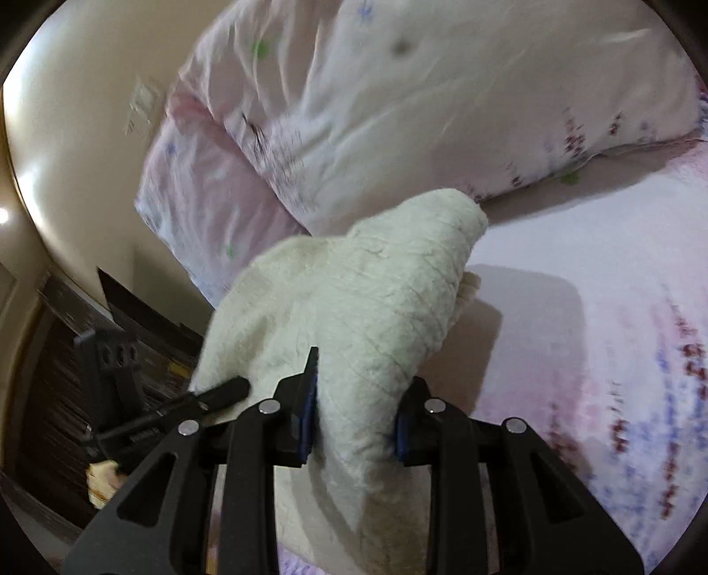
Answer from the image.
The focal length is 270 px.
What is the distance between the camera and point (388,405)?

Roughly 8.2 centimeters from the viewpoint.

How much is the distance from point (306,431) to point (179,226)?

Estimated: 50.4 centimeters.

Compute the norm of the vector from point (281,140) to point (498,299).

Best guess: 26.0 centimeters.

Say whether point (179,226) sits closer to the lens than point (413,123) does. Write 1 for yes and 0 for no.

0

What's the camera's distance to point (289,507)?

I'd estimate 9.3 centimeters.

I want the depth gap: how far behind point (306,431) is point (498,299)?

11.1 centimeters behind.

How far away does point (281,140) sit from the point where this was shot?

I'd estimate 25.7 centimeters.

